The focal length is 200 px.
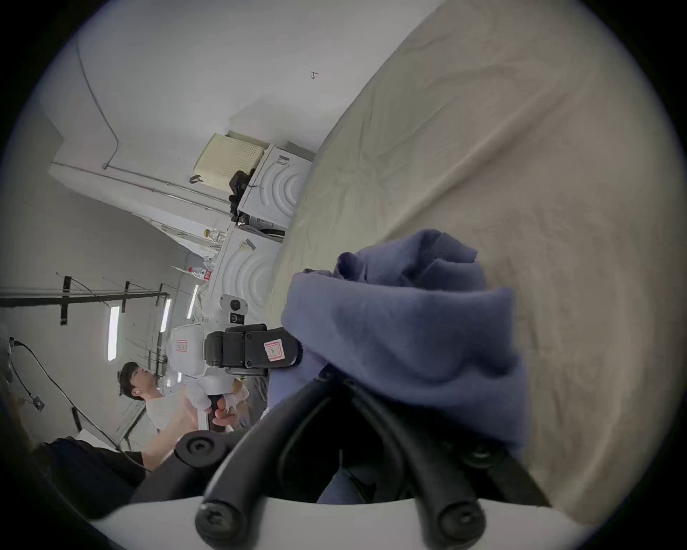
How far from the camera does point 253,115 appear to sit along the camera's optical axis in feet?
3.412

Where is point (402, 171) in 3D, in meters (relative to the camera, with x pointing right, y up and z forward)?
(0.054, 0.096, 0.166)

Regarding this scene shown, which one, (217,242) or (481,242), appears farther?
(217,242)

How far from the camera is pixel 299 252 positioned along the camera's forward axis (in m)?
0.499

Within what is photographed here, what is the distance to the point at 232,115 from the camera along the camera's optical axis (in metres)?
1.037

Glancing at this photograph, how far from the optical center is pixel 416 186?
143mm

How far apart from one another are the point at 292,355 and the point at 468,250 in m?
0.157

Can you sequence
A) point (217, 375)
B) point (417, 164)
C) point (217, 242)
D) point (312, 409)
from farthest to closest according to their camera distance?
1. point (217, 242)
2. point (217, 375)
3. point (417, 164)
4. point (312, 409)

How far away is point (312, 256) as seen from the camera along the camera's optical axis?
36.6 cm

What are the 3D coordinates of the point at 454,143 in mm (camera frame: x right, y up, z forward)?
(79, 94, 111)

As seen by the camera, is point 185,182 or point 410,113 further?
point 185,182

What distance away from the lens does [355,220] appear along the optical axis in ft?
0.771

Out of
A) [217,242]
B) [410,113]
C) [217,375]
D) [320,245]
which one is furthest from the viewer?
[217,242]

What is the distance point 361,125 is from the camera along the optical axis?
1.166 ft

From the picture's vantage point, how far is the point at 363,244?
19.9 cm

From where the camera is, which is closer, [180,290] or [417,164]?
[417,164]

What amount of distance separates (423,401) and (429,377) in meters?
0.011

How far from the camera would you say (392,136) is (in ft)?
0.674

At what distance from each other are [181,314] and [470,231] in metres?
6.907

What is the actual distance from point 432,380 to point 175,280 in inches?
268.06

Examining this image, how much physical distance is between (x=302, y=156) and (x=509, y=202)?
1709 millimetres

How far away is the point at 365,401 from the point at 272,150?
154.6cm

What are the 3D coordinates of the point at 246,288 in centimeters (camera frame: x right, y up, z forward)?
(-55.6, -7.6, 108.2)
